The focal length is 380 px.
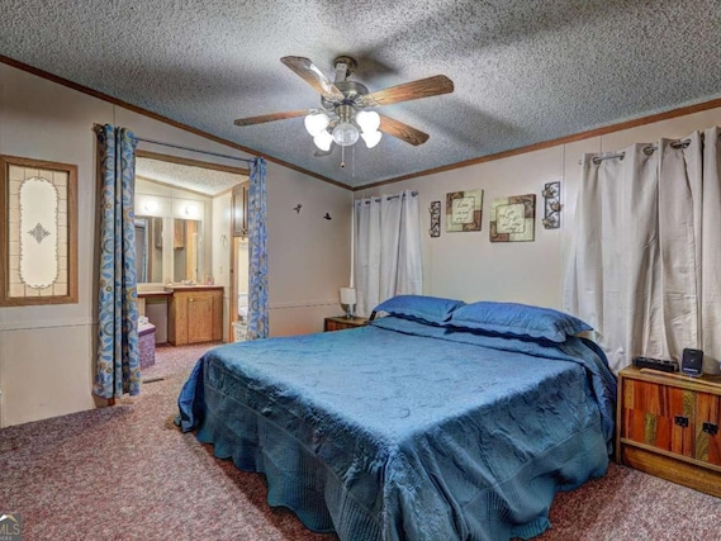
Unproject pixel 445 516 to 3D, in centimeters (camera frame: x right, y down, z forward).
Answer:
(29, 86, 134)

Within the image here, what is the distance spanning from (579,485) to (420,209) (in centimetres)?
286

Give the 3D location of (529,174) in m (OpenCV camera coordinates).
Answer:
(1.45, -0.83, 3.34)

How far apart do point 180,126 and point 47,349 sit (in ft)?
7.35

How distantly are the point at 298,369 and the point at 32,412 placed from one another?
92.8 inches

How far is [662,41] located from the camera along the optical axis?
1.96 m

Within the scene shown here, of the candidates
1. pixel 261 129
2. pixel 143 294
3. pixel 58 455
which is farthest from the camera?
pixel 143 294

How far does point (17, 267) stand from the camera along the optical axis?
9.16ft

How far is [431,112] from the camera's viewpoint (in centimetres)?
290

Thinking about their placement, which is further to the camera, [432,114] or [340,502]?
[432,114]

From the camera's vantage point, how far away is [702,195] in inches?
93.8

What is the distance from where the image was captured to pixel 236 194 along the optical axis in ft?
17.2

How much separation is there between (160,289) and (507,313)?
496 centimetres

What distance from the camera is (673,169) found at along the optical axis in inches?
99.0

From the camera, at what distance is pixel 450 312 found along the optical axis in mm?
3437

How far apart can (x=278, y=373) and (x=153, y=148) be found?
2.58 metres

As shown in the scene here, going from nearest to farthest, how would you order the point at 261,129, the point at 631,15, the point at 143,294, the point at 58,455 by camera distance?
1. the point at 631,15
2. the point at 58,455
3. the point at 261,129
4. the point at 143,294

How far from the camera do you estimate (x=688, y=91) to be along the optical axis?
237cm

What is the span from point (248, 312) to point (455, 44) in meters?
3.11

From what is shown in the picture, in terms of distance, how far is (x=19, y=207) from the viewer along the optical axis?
2.80 m

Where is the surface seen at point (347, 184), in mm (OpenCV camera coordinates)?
(-175, -1132, 4993)

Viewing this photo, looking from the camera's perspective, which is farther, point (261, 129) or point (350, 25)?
point (261, 129)

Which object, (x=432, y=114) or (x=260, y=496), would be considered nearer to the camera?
(x=260, y=496)
